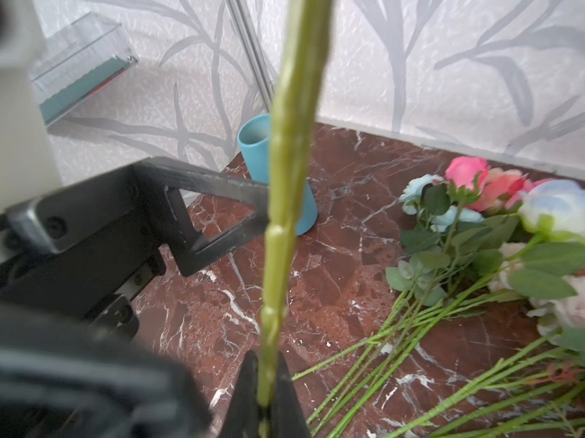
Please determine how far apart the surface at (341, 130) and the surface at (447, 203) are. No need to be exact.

33 cm

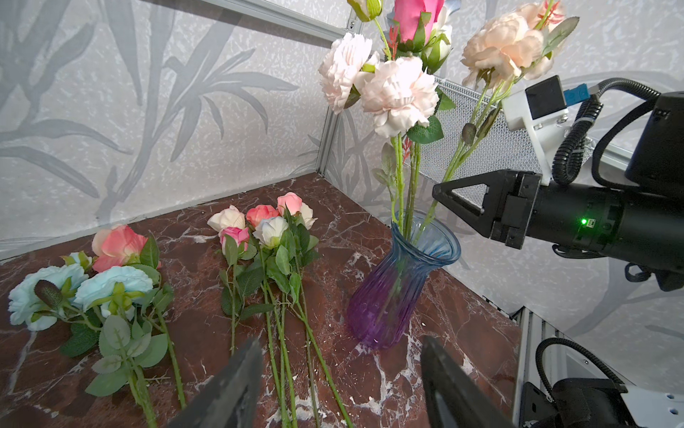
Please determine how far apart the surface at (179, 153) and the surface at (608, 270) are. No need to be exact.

94 cm

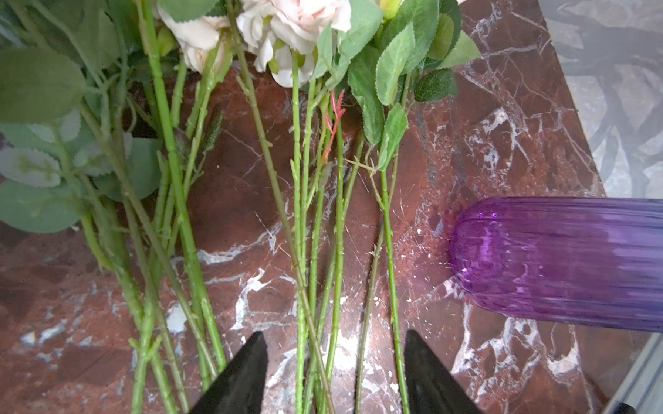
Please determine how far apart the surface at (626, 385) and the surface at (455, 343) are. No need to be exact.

32 cm

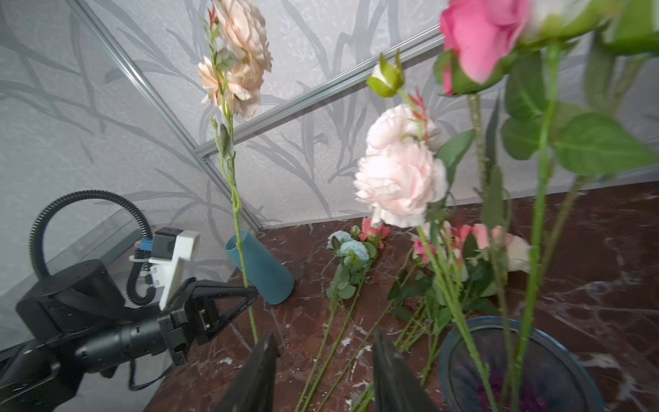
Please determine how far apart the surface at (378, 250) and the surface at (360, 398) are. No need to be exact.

32 cm

